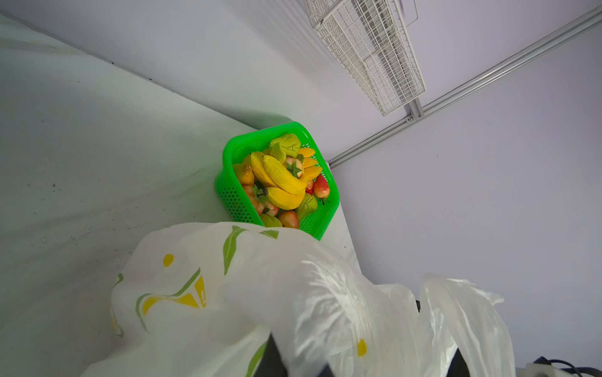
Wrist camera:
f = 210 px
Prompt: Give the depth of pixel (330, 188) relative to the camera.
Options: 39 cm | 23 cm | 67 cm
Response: 67 cm

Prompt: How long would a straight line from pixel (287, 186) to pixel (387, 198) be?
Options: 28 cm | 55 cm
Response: 55 cm

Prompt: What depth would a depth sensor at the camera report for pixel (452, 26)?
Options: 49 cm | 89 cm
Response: 49 cm

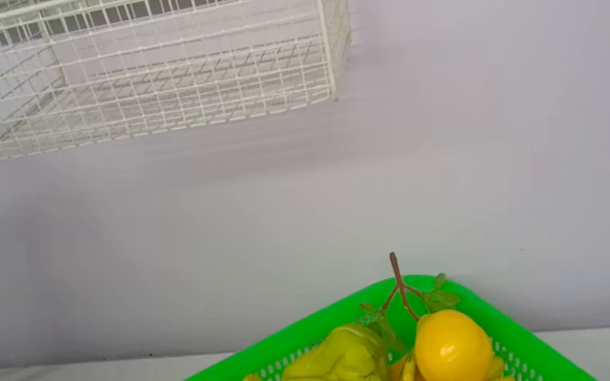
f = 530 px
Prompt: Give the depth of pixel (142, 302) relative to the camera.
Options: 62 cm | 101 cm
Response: 62 cm

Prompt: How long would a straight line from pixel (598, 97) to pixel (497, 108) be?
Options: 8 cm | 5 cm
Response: 8 cm

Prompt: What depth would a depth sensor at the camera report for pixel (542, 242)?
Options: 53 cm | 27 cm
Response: 53 cm

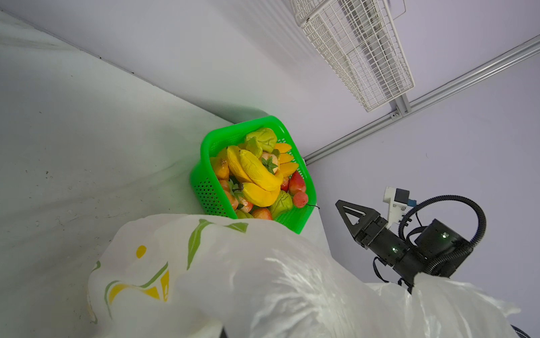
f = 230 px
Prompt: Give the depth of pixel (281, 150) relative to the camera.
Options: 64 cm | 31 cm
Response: 64 cm

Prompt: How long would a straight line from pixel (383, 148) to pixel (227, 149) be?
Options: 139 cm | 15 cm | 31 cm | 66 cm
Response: 66 cm

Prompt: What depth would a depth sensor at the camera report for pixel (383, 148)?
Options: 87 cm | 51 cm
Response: 87 cm

